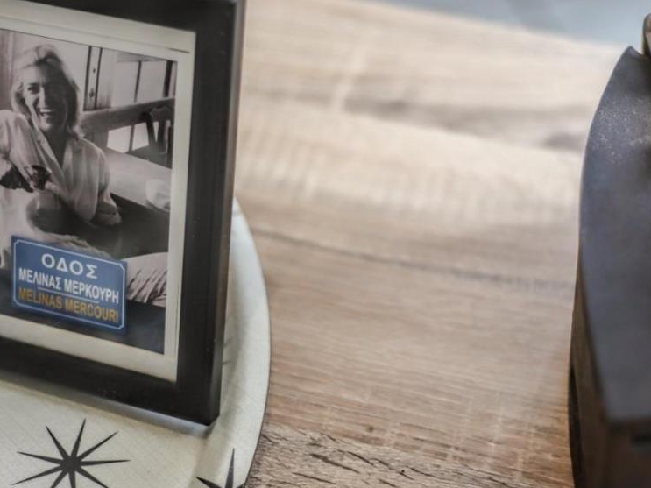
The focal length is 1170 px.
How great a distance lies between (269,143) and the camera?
820 mm

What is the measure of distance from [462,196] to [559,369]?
156 millimetres

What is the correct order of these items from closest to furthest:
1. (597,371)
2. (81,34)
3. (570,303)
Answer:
(597,371), (81,34), (570,303)

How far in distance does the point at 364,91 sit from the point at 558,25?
86 centimetres

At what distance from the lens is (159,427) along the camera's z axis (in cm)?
62

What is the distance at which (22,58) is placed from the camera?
1.89ft

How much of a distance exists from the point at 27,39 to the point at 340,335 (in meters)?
0.25

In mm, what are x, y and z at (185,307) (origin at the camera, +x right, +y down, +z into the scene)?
(-69, 31, 585)

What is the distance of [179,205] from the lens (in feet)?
1.89

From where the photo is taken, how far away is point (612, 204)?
0.53 meters

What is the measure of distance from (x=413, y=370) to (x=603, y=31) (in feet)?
3.50

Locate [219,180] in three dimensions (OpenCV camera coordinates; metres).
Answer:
(-0.05, -0.03, 0.56)

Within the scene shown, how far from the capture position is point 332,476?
616 mm

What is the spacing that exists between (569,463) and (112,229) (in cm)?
27

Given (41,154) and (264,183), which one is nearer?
(41,154)

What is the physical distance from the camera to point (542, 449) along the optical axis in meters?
0.62

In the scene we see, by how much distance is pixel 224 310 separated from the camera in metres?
0.59

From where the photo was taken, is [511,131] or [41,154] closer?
[41,154]

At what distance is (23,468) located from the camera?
1.98 ft

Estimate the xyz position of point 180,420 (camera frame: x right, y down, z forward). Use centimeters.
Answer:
(-8, 9, 62)

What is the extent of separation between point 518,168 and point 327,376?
22cm

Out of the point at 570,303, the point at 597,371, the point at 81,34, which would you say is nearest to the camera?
the point at 597,371

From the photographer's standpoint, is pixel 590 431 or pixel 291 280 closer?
pixel 590 431
